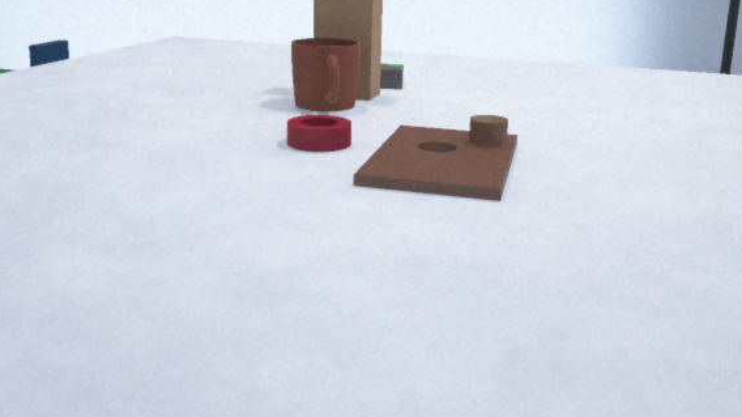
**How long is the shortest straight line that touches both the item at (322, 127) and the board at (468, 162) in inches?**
1.2

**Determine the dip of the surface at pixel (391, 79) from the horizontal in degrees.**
90

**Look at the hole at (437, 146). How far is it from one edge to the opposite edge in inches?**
1.3

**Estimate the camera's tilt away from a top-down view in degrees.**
71

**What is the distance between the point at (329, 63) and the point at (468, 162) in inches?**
8.4

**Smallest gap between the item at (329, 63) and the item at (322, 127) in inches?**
2.5

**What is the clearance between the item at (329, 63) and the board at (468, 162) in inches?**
3.2

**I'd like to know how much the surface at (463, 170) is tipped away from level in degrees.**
0

